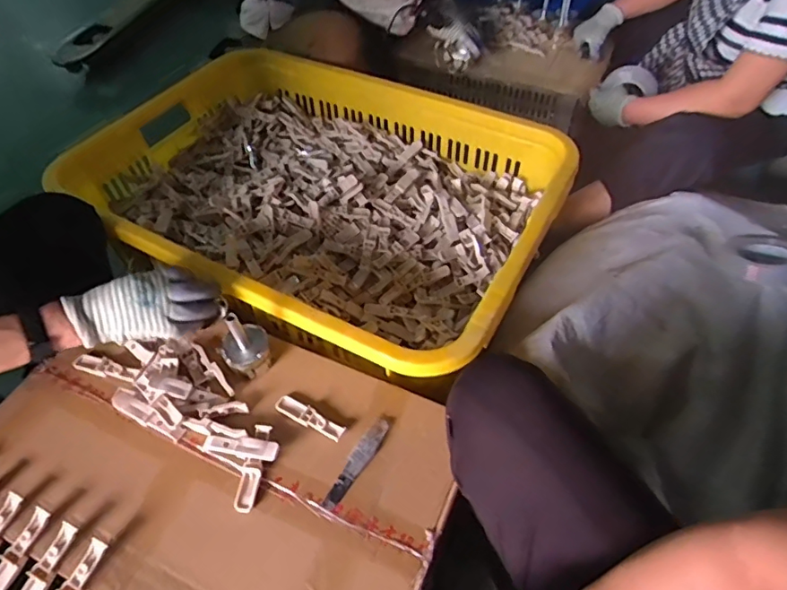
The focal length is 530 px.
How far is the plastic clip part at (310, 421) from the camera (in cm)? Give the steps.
Opposite edges: (277, 400), (342, 436)
Real size across the line of sight ~ 9.4 cm
Size in the image = sqrt((342 - 277)**2 + (436 - 400)**2) = 74 px
Depth = focal length * real size / size in the image = 530 * 9.4 / 74 = 67.3 cm
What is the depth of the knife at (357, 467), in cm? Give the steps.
Opposite edges: (388, 419), (324, 508)
Real size across the line of sight ~ 13.3 cm
Size in the image = sqrt((388 - 324)**2 + (508 - 419)**2) = 110 px
Depth = focal length * real size / size in the image = 530 * 13.3 / 110 = 64.1 cm
